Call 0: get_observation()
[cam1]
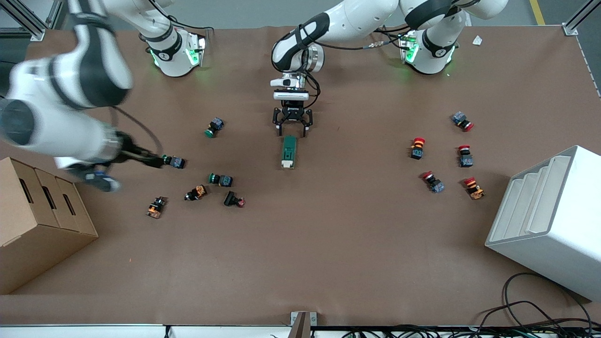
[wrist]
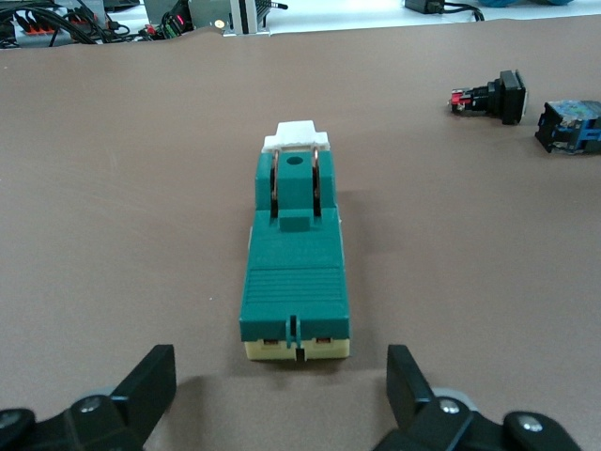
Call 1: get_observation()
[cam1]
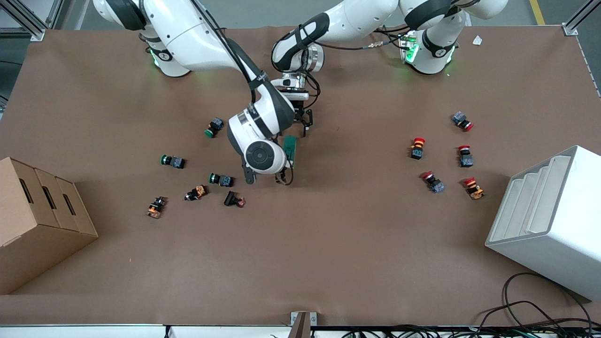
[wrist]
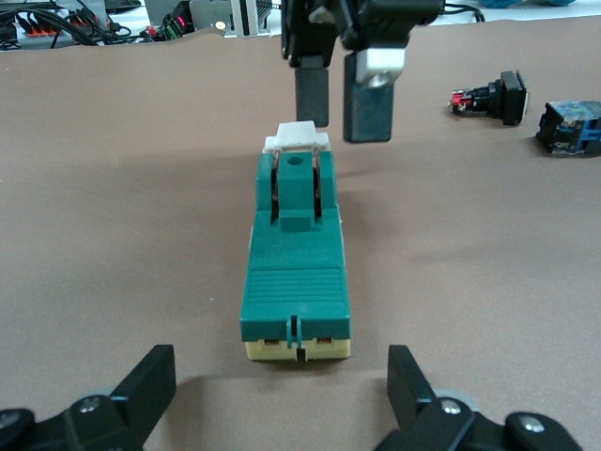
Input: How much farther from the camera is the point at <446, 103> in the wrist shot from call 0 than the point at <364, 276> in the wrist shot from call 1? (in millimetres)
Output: 175 millimeters.
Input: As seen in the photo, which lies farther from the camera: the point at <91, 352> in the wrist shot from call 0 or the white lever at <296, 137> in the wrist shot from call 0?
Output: The white lever at <296, 137> in the wrist shot from call 0.
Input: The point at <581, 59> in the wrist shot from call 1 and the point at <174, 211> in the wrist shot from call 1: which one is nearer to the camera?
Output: The point at <174, 211> in the wrist shot from call 1.
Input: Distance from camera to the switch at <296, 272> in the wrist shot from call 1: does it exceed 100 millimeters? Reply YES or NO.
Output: YES.
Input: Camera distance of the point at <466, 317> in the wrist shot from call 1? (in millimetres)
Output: 172 millimeters.
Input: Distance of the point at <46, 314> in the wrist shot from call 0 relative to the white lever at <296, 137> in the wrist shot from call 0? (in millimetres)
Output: 163 millimeters.
